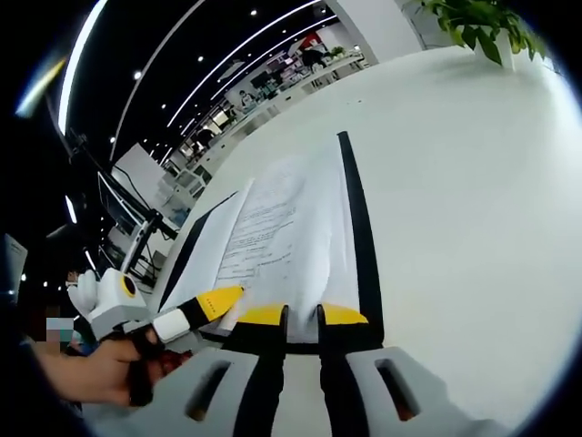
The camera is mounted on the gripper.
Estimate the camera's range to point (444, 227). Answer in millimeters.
113
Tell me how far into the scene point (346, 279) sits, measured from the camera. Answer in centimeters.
13.3
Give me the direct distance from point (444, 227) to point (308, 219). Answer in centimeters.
12.5
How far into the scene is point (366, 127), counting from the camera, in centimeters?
27.2
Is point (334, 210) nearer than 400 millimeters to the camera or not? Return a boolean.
true
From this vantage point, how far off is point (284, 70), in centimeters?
380.1
